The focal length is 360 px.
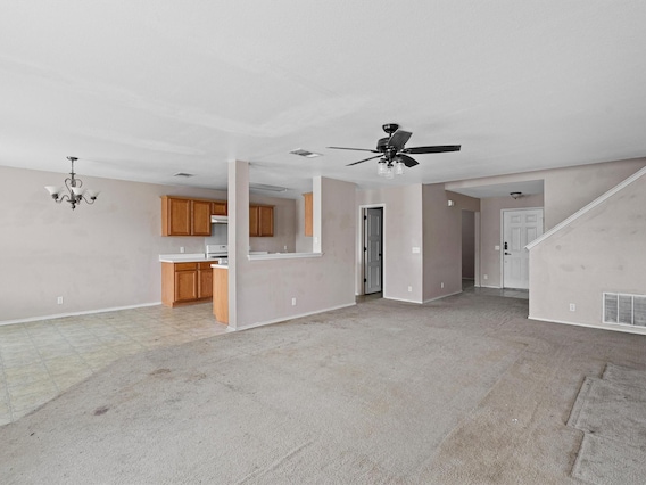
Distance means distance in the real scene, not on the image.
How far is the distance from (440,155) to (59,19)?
4.00 meters

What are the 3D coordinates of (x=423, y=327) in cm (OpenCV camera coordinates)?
(144, 121, 508)

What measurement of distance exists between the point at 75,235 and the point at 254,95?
16.5ft

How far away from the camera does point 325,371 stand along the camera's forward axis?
3.46 metres

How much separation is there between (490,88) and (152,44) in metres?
2.26

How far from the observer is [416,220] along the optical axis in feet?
23.2

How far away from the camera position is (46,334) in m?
4.95

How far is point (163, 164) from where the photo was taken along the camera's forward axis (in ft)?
17.4

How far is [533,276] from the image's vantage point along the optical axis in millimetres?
5599

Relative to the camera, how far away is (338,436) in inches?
92.1

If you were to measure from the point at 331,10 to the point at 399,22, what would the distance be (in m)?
0.36

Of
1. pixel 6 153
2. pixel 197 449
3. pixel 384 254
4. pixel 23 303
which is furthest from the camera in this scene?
pixel 384 254

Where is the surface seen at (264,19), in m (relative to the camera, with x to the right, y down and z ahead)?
(-0.29, -1.12, 1.82)

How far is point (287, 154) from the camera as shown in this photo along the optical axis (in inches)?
184

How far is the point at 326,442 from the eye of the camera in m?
2.28

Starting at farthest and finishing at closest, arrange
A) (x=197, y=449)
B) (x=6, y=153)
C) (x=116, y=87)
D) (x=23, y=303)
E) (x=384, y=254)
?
(x=384, y=254) > (x=23, y=303) > (x=6, y=153) > (x=116, y=87) > (x=197, y=449)

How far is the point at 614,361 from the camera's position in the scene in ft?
11.9

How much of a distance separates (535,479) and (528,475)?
42mm

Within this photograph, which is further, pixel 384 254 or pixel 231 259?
pixel 384 254

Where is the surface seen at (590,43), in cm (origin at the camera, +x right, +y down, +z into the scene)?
(153, -113, 199)

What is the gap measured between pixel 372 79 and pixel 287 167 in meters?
3.22

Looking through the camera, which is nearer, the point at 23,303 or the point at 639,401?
the point at 639,401

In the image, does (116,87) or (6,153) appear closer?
(116,87)
